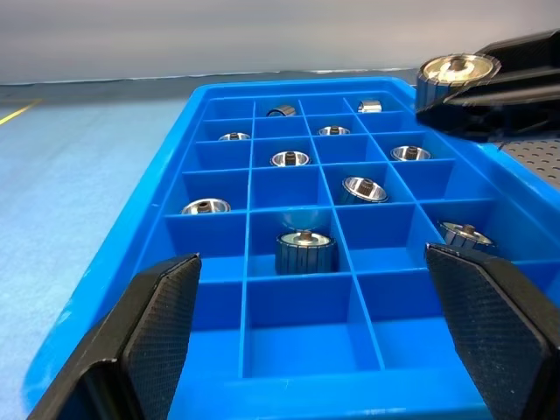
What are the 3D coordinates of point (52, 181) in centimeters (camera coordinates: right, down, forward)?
(-22.2, -3.0, 33.4)

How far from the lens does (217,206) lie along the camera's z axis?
0.222 meters

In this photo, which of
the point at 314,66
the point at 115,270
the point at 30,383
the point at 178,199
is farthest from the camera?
the point at 314,66

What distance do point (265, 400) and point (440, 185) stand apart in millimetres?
217

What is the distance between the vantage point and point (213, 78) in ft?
2.101

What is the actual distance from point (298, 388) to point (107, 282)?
84 millimetres

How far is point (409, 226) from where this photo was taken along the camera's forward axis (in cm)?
20.9

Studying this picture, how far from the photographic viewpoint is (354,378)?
4.04 inches

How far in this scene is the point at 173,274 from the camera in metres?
0.084

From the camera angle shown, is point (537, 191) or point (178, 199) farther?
point (178, 199)

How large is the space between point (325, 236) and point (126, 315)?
145 mm

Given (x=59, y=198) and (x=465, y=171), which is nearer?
(x=465, y=171)

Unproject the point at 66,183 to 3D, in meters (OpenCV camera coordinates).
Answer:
(-0.207, -0.028, 0.332)

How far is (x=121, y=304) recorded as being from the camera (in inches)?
2.81

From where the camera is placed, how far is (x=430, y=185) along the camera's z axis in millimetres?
259

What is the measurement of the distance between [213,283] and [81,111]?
47.3 cm

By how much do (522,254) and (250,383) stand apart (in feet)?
0.549

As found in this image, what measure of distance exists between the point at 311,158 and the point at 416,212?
10.6cm

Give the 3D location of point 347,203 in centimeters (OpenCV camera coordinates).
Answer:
(4.5, -0.6, 23.2)

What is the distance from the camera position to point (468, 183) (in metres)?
0.234

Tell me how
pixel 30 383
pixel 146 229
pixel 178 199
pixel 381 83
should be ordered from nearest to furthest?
1. pixel 30 383
2. pixel 146 229
3. pixel 178 199
4. pixel 381 83

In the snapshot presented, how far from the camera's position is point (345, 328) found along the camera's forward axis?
0.170m
